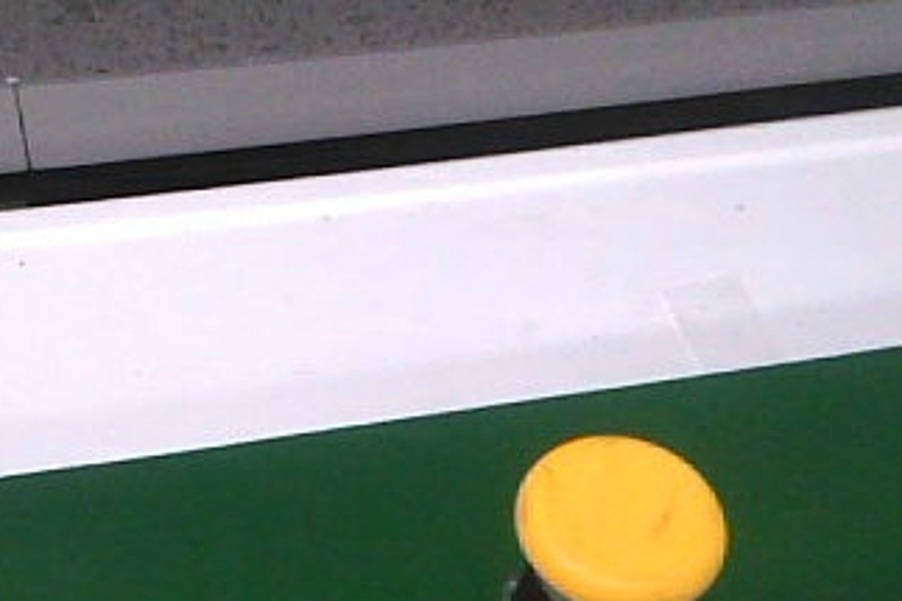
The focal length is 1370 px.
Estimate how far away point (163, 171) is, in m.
0.512
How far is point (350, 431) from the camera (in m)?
0.359
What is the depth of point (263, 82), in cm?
47.8
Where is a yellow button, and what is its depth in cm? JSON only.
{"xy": [615, 518], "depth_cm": 25.6}
